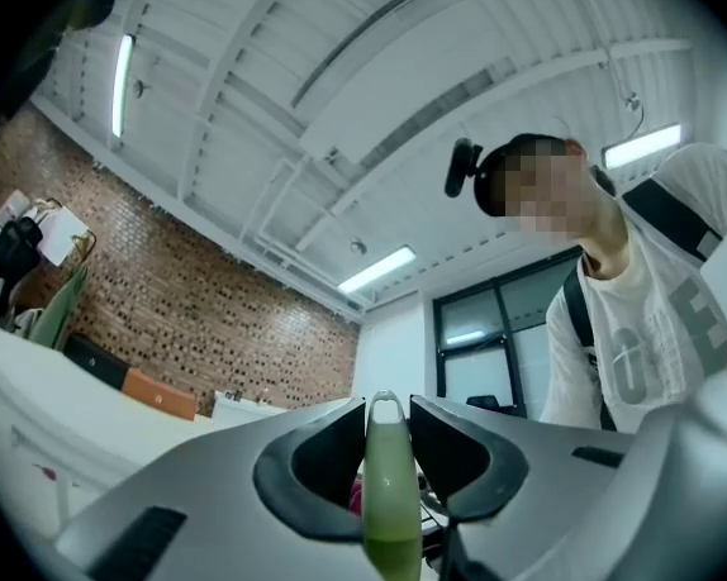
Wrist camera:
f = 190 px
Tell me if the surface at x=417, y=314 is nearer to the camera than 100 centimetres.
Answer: No
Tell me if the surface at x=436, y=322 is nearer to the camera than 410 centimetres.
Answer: Yes
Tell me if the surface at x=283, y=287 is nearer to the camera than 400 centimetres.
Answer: Yes
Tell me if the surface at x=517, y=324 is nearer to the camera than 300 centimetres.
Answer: Yes
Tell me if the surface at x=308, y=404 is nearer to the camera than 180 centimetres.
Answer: No
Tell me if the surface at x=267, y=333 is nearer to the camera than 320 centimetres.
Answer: Yes
